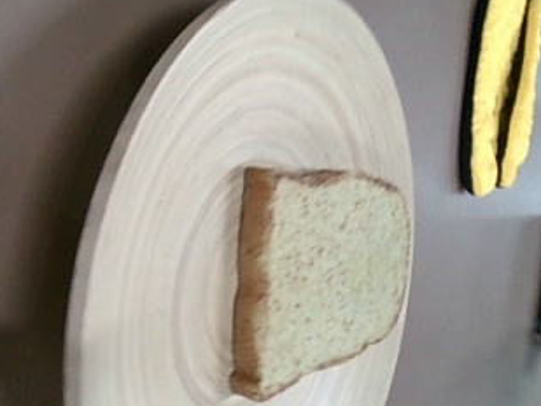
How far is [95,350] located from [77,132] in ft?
0.281

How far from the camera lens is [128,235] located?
244 millimetres

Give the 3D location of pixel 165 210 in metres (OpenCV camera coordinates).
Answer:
(-0.044, 0.003, 0.276)

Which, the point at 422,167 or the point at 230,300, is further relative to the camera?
the point at 422,167

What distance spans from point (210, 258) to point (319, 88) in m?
0.113

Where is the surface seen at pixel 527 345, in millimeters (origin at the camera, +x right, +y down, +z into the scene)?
(418, 234, 1165)

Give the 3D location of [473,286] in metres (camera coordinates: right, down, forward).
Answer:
(0.232, 0.096, 0.816)

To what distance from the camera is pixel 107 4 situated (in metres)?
0.266

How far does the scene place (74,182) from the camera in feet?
0.853

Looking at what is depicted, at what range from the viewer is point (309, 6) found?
0.325m

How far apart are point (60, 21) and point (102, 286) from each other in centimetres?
10.0

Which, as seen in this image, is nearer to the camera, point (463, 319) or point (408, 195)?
point (408, 195)

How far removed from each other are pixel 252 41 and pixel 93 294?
138mm

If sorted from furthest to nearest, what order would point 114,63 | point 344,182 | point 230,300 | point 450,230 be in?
point 450,230 > point 344,182 > point 230,300 > point 114,63

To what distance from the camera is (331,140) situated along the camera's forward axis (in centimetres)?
39.6

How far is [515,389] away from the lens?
1.115 meters

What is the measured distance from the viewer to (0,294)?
23.4cm

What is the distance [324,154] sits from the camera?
0.395 metres

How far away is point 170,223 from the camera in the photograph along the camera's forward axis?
0.934 feet

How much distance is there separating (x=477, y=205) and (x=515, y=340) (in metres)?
0.372

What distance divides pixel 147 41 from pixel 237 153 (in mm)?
70

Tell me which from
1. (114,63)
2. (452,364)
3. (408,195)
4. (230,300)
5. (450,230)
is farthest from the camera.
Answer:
(452,364)
